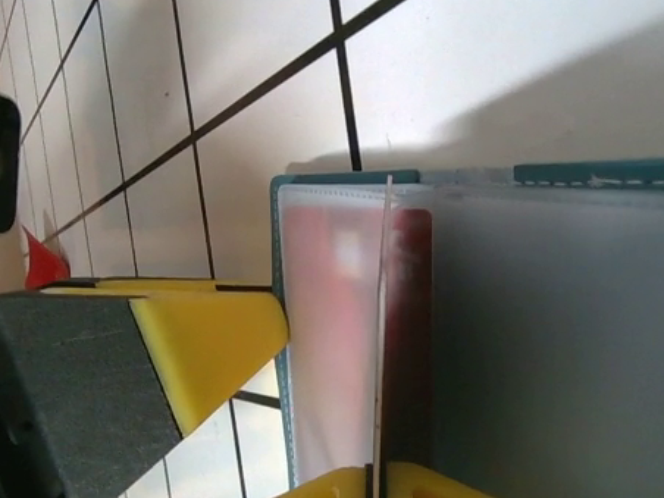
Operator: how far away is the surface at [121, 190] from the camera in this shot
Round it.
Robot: 32 centimetres
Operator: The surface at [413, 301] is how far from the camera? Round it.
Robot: 10 centimetres
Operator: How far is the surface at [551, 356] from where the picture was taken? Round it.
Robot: 8 centimetres
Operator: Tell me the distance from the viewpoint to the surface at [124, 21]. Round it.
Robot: 29 centimetres
